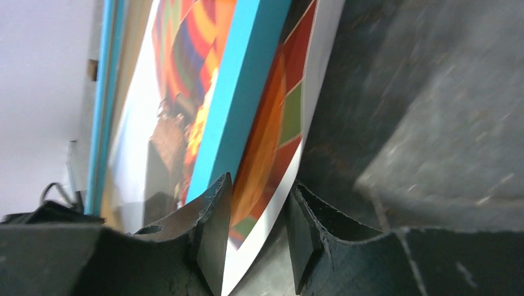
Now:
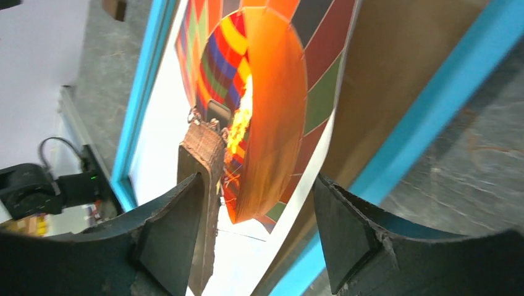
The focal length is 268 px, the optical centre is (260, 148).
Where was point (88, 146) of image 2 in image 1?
[79, 192]
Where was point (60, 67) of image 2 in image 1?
[68, 125]
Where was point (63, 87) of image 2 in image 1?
[71, 142]
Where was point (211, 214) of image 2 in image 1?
hidden
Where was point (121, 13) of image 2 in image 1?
[98, 75]
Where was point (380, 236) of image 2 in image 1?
on the gripper
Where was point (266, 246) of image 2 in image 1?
hidden
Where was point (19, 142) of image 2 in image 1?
[33, 193]
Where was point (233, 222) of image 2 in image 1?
hidden
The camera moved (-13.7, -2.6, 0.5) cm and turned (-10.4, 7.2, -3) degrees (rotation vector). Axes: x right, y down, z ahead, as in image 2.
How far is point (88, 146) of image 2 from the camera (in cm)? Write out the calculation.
Same point in image 1: (79, 192)
Lens distortion: small
Without the rotation = (79, 192) rotated by (10.4, -7.2, 3) degrees = (26, 134)
Disparity in x = 26 - 88 = -62 px
Pixels from centre = 26 - 260 = -234 px
Depth = (focal length * move right - pixels from centre * move ahead) / disparity = (268 * (-13.7) - (-234) * 0.5) / (-62) = (-3671.6 - (-117)) / (-62) = -3554.6 / (-62) = 57.3 cm
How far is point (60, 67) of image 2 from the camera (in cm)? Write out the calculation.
Same point in image 1: (68, 125)
Lens distortion: small
Without the rotation = (68, 125) rotated by (10.4, -7.2, 3) degrees = (5, 56)
Disparity in x = 5 - 60 = -55 px
Pixels from centre = 5 - 260 = -255 px
Depth = (focal length * move right - pixels from centre * move ahead) / disparity = (268 * (-13.7) - (-255) * 0.5) / (-55) = (-3671.6 - (-127.5)) / (-55) = -3544.1 / (-55) = 64.4 cm
